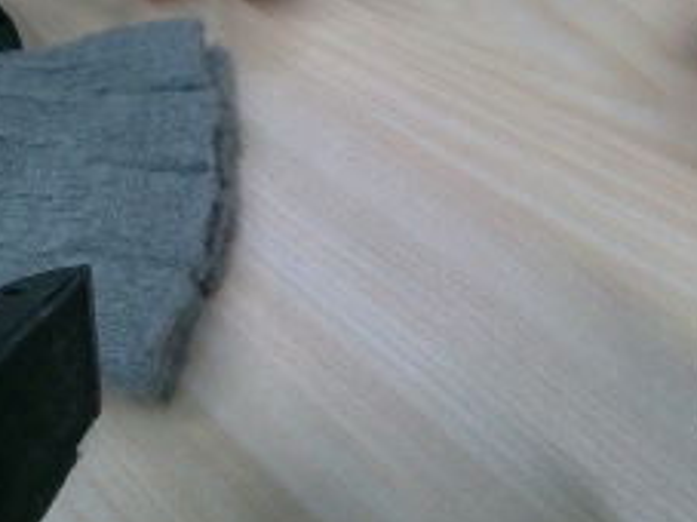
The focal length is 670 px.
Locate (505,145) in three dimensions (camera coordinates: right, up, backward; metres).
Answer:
(0.038, 0.028, -0.164)

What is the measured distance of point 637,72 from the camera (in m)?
0.176

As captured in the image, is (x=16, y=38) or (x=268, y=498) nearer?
(x=268, y=498)

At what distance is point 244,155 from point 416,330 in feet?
0.205

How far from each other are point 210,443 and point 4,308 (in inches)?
2.48

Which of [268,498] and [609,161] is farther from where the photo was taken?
[609,161]

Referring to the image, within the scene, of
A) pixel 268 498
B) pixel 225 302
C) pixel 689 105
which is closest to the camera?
pixel 268 498

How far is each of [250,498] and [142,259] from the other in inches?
2.11

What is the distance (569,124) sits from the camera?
0.548 ft

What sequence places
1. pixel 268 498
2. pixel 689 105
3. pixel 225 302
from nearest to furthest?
pixel 268 498 < pixel 225 302 < pixel 689 105

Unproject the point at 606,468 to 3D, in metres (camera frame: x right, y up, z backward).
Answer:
(0.047, -0.038, -0.124)

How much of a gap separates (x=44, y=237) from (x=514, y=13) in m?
0.138

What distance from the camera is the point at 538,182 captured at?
0.518 ft

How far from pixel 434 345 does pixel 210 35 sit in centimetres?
11.2

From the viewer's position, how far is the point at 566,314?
0.459ft

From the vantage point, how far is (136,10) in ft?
0.639

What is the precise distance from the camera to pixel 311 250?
0.492 feet

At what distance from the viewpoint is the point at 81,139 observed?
155 millimetres

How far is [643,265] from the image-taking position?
145 millimetres

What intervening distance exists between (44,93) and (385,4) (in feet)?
0.319

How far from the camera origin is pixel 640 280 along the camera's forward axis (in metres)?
0.144

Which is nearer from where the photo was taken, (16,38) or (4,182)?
(4,182)

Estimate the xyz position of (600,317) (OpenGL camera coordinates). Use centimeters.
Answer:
(5.2, -1.2, -13.9)
